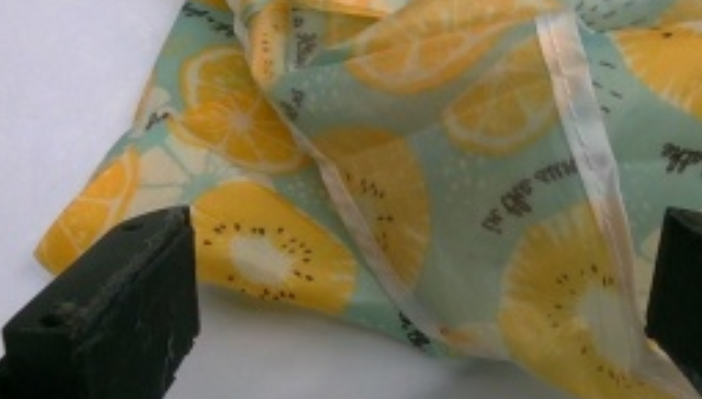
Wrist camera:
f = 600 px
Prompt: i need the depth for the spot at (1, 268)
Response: 172 millimeters.

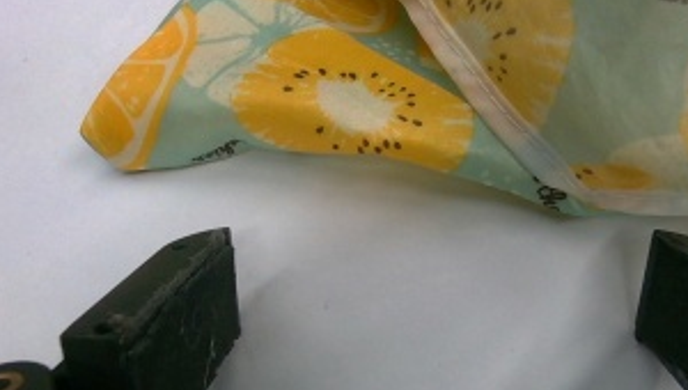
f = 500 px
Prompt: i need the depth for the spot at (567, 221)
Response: 108 millimeters.

